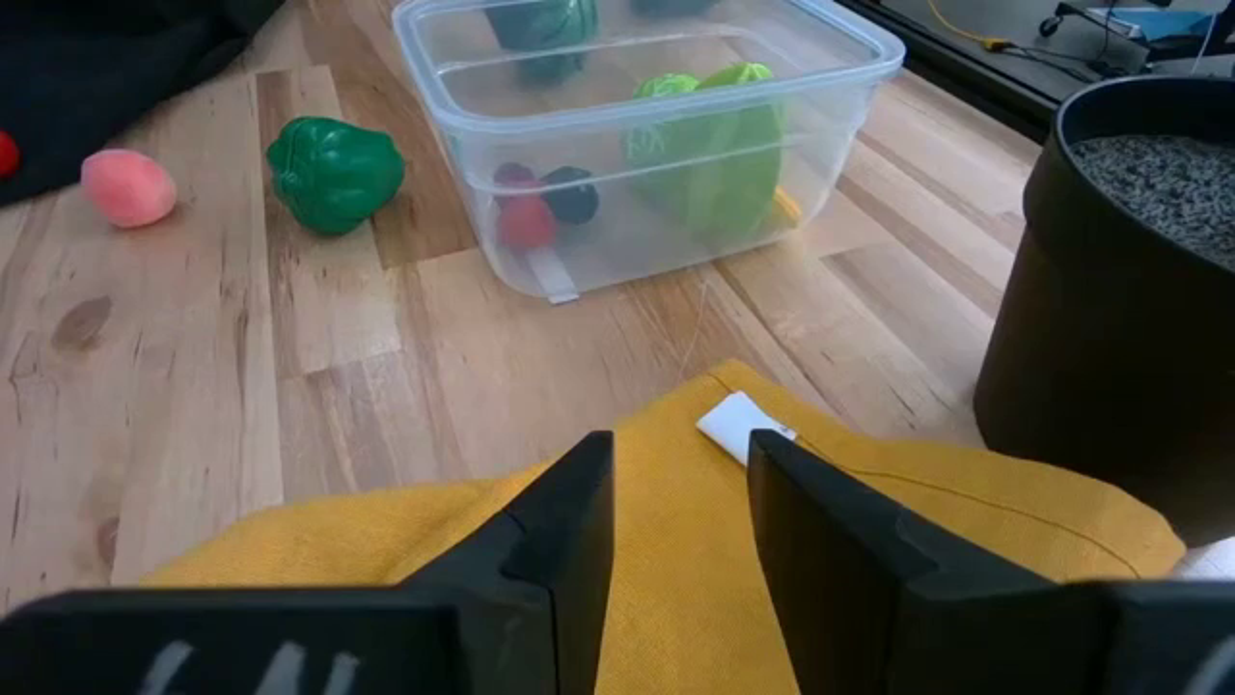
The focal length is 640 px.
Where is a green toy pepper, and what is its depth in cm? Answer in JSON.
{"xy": [336, 161], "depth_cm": 25.6}
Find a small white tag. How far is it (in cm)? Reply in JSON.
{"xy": [736, 417], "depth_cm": 19.4}
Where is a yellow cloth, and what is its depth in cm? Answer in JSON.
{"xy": [691, 634], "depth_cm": 16.1}
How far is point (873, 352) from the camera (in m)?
0.243
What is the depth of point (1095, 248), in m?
0.144
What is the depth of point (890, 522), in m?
0.072
